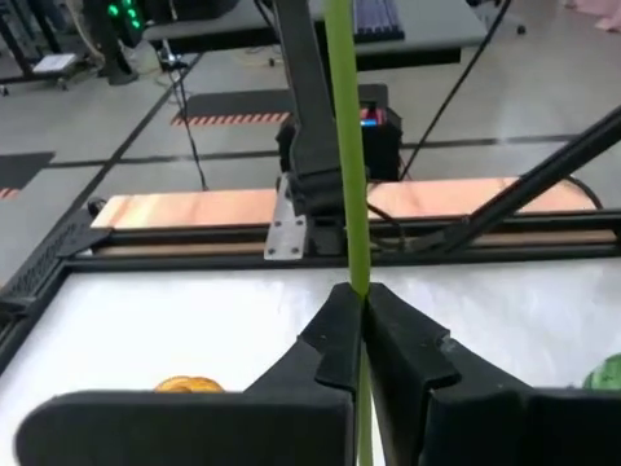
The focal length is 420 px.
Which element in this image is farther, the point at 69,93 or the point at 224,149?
the point at 69,93

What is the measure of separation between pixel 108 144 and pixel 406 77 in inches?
86.46

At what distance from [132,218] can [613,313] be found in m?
0.648

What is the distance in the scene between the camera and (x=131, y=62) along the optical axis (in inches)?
163.50

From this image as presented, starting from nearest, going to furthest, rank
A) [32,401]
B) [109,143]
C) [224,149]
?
[32,401] < [224,149] < [109,143]

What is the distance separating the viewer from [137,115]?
322.1 centimetres

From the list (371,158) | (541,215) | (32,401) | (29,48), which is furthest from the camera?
(29,48)

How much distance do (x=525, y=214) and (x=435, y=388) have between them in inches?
21.48

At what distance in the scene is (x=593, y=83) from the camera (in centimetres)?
271.6

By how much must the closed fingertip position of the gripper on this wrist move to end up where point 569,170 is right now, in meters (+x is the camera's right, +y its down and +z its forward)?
(0.248, -0.083, 0.304)

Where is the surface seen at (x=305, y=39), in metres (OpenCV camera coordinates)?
(-0.005, -0.205, 0.445)

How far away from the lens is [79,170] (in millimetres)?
2667

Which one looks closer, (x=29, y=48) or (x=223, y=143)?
(x=223, y=143)

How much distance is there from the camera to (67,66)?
12.998 feet

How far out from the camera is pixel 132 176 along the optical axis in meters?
2.534

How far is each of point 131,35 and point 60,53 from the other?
73.2cm

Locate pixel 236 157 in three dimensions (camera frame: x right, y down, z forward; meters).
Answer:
(-0.452, -0.460, 2.574)

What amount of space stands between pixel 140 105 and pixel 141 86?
0.439 metres

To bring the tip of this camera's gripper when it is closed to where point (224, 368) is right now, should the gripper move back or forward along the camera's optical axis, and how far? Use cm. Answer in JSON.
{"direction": "forward", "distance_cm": 33.0}

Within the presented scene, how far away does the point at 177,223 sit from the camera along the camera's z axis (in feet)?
2.102

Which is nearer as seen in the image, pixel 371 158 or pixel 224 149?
pixel 371 158

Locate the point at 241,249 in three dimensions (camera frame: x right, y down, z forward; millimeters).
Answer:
(-92, 22, 562)

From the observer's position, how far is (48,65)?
158.38 inches

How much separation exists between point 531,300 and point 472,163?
193.1 cm

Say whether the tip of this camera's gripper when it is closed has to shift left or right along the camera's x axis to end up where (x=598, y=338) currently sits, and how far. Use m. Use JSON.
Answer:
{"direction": "right", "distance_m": 0.275}

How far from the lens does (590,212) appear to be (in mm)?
521

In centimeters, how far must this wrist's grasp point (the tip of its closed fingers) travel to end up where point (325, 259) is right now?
41.5
